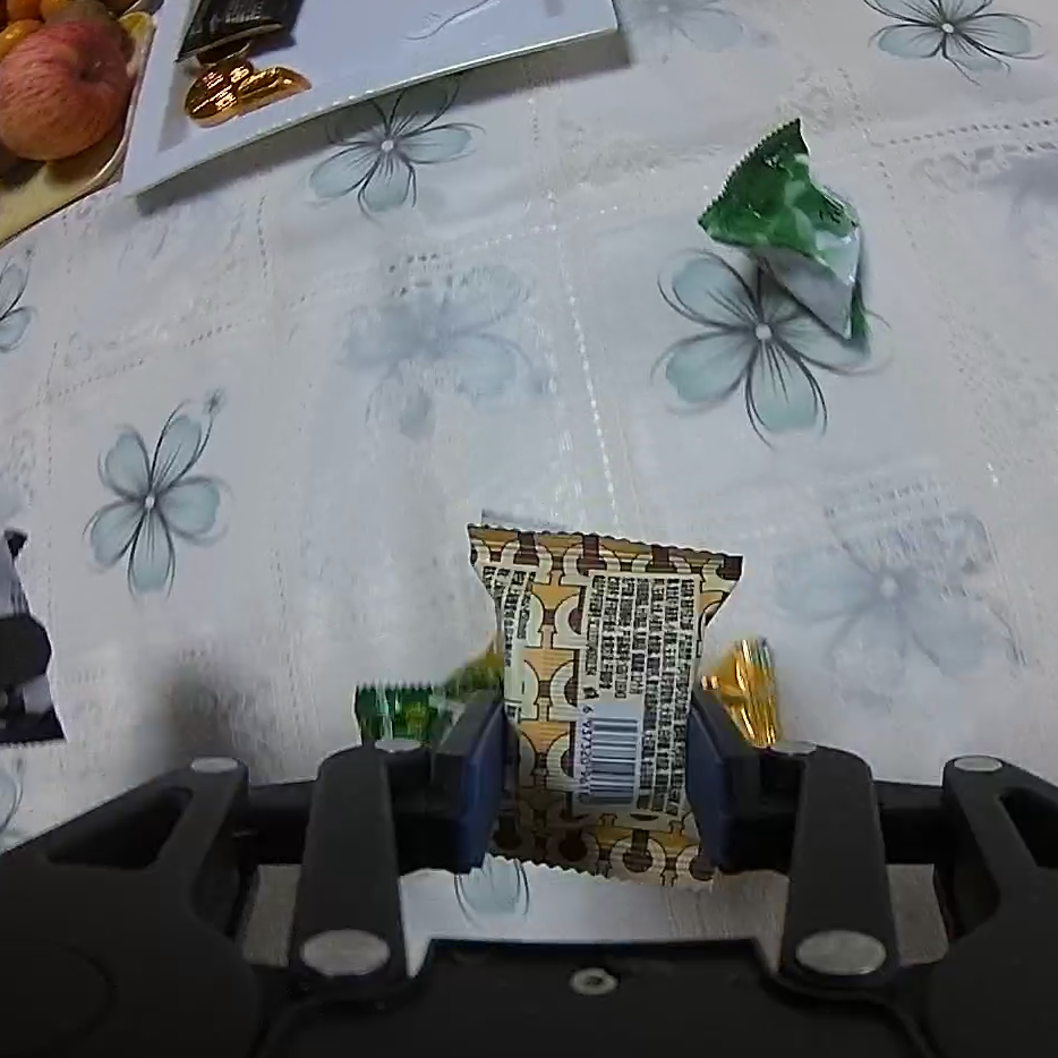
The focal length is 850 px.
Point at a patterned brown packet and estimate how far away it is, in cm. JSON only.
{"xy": [598, 622], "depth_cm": 13.9}
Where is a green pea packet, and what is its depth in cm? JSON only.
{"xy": [800, 229], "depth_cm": 26.3}
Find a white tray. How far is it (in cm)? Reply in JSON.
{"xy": [391, 24], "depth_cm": 35.8}
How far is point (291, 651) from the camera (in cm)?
28.8
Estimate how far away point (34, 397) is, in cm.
34.3
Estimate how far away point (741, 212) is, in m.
0.260
